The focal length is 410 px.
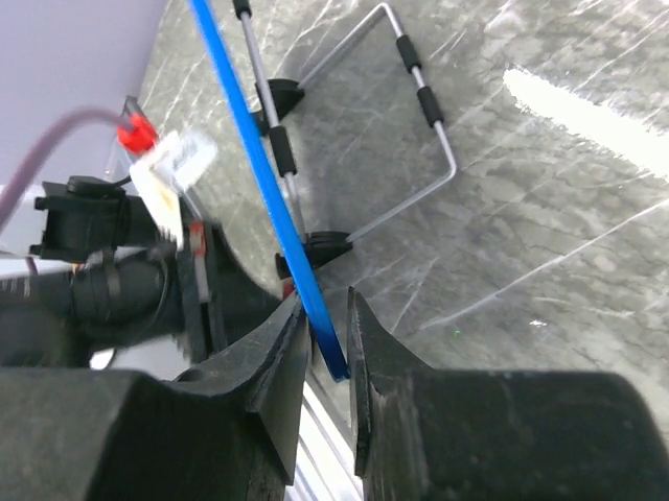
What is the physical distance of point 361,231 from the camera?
314mm

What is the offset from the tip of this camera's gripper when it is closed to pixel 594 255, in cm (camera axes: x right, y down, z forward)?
(13.2, -1.5, 5.6)

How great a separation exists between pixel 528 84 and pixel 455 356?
166 mm

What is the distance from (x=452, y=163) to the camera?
26.1cm

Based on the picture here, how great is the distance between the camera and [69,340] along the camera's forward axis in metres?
0.231

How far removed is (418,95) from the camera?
0.912 ft

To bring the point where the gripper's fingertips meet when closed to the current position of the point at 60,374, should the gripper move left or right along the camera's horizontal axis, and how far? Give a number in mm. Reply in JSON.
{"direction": "left", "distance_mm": 18}

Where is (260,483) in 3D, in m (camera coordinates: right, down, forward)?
(-0.015, 0.042, 0.073)

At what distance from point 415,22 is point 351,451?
1.041ft

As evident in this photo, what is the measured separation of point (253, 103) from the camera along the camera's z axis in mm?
421

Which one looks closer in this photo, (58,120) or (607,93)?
(607,93)

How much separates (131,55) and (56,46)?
0.096m

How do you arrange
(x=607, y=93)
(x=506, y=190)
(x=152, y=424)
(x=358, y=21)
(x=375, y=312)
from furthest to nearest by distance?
(x=358, y=21)
(x=375, y=312)
(x=506, y=190)
(x=607, y=93)
(x=152, y=424)

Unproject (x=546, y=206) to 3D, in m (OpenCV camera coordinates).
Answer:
(0.111, -0.023, 0.222)

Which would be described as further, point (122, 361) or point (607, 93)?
point (122, 361)

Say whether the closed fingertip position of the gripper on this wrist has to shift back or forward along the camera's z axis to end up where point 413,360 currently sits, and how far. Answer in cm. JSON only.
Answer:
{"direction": "back", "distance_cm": 6.6}

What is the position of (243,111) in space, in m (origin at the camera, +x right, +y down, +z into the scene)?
(-0.035, -0.048, 0.143)

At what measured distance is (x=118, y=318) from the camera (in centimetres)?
24.7

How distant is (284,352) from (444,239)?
19.3 centimetres

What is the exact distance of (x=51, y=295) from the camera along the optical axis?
232mm

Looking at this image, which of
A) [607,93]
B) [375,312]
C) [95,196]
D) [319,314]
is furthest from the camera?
[95,196]

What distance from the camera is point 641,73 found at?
195 mm

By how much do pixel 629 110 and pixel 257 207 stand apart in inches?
12.17

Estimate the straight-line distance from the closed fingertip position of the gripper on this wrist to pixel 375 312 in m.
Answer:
0.157

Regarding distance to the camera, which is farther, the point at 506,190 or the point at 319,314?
the point at 506,190

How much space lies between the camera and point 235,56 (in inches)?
17.74

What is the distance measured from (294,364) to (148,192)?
0.642 feet
